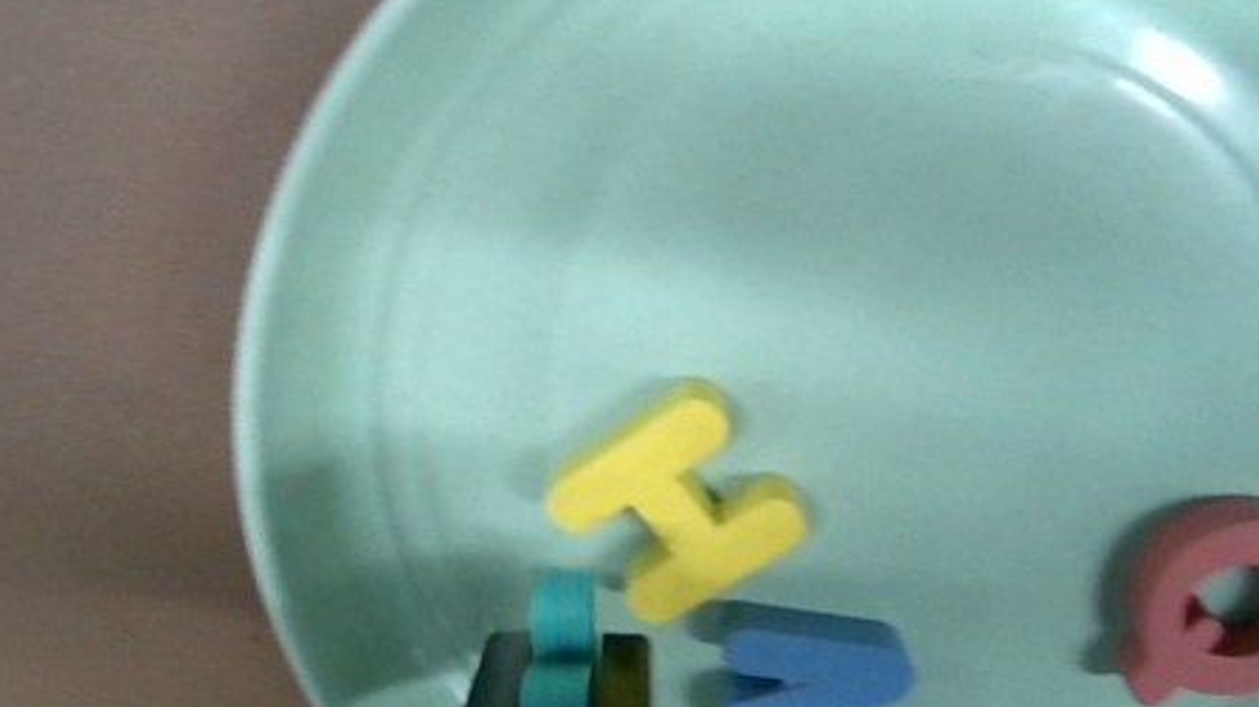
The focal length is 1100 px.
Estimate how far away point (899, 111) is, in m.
0.156
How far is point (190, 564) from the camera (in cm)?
18.8
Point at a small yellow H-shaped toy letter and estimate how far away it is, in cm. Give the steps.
Pixel: (640, 468)
Endpoints: (619, 425), (731, 584)
Size in the image = √((731 - 619)² + (584 - 425)²) = 194 px
Physical size ≈ 3.1 cm
Depth = focal length · physical size / size in the image = 1100 · 3.1 / 194 = 17.6 cm
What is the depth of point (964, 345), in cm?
16.8
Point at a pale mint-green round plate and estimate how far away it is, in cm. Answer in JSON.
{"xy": [1004, 80], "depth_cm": 15.4}
